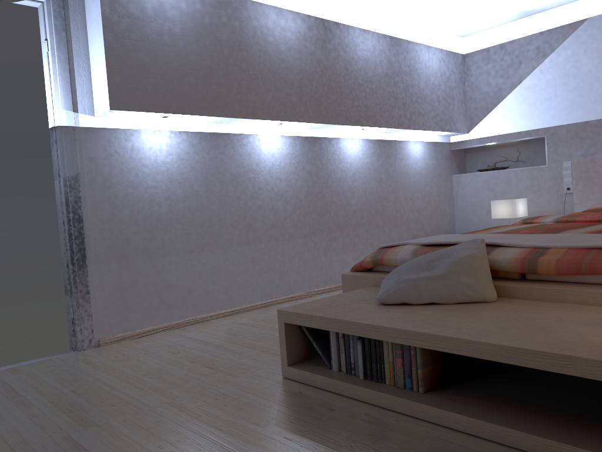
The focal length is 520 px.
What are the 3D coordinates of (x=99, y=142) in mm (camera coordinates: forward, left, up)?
(3141, 1217, 505)

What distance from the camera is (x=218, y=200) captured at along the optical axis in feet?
12.1

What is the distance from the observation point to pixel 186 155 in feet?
11.6

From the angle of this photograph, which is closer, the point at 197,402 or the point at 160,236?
the point at 197,402

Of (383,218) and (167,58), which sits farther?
(383,218)

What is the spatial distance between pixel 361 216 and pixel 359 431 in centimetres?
311

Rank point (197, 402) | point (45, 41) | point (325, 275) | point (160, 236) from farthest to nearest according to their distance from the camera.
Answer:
point (325, 275) → point (160, 236) → point (45, 41) → point (197, 402)

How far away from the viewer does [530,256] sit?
2.21 meters

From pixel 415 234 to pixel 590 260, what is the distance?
323 centimetres

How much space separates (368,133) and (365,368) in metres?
3.12

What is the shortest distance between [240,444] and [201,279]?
199 centimetres

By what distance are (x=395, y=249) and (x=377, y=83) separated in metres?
2.25

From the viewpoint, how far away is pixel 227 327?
3371 millimetres

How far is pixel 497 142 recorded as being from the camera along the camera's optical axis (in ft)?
17.5

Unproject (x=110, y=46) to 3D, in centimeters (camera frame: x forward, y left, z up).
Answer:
(297, 108, 102)

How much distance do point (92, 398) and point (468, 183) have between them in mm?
4470

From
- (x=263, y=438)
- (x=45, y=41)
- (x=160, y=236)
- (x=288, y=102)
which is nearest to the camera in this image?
(x=263, y=438)

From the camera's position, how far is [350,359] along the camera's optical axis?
211 centimetres

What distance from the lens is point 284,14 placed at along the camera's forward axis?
3.85m

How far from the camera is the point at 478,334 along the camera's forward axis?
166 cm

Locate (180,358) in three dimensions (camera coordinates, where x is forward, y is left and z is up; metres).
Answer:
(2.74, 0.63, -0.70)

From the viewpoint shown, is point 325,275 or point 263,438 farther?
point 325,275

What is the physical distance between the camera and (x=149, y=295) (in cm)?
334
